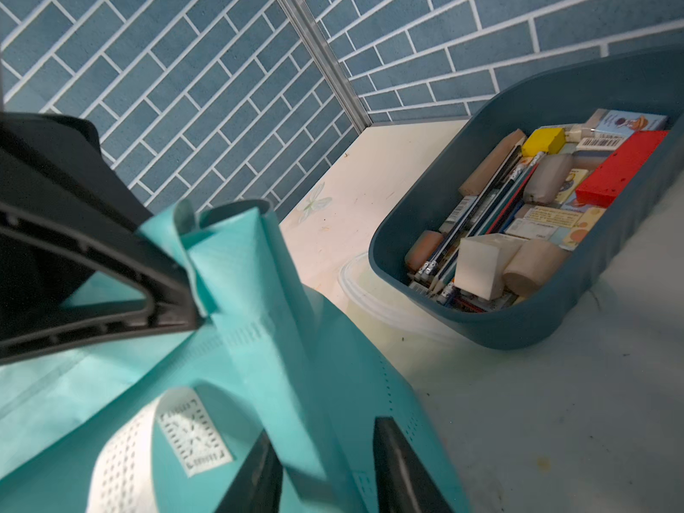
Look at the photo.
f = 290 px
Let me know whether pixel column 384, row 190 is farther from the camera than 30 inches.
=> No.
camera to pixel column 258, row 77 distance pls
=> Approximately 25.1 inches.
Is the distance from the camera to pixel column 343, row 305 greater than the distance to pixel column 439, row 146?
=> No.
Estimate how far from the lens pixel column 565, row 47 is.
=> Approximately 13.2 inches.
